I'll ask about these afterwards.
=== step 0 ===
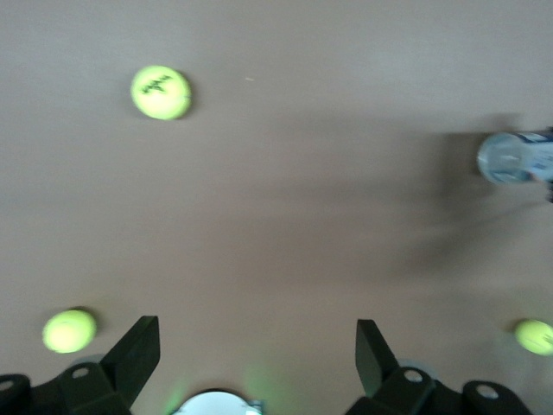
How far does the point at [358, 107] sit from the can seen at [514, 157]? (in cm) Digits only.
26.3
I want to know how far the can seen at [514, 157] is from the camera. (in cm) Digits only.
52.8
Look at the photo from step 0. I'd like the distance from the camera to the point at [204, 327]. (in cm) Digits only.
62.3
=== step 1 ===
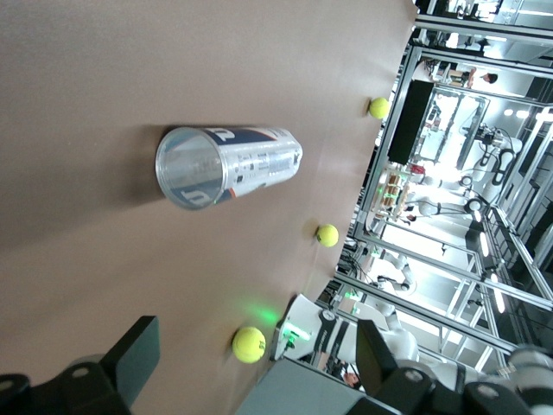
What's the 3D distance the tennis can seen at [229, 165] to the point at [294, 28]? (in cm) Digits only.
27.8
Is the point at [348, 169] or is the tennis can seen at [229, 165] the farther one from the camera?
point at [348, 169]
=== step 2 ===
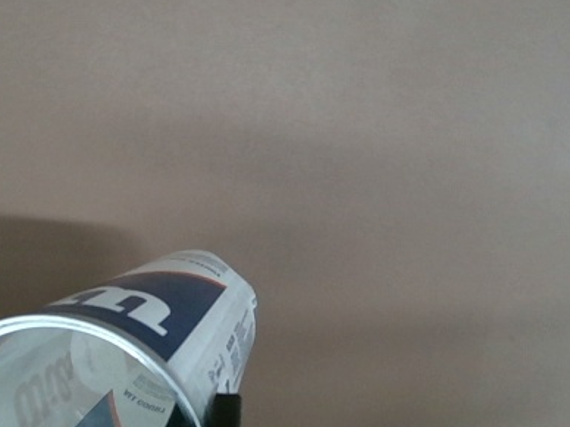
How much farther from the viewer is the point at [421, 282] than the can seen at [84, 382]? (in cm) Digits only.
34.1
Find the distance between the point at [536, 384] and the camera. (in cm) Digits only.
68.2
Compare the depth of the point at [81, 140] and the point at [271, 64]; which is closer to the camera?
point at [81, 140]
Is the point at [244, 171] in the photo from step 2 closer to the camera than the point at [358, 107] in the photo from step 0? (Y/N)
Y
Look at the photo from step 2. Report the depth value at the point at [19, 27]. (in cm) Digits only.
31.8
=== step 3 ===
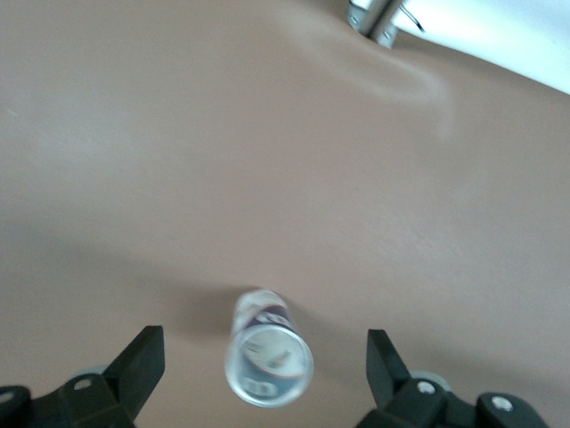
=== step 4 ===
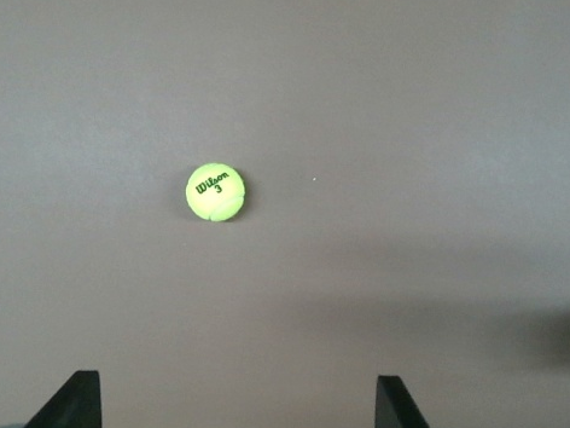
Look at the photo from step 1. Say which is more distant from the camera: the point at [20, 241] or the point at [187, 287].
point at [187, 287]
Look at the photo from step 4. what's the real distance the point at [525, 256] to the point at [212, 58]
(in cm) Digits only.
47.0
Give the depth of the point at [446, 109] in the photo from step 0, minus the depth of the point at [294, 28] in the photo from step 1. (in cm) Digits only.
7.3
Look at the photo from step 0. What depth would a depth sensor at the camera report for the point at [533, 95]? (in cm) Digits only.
55.6
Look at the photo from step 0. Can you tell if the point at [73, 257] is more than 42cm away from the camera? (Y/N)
Y
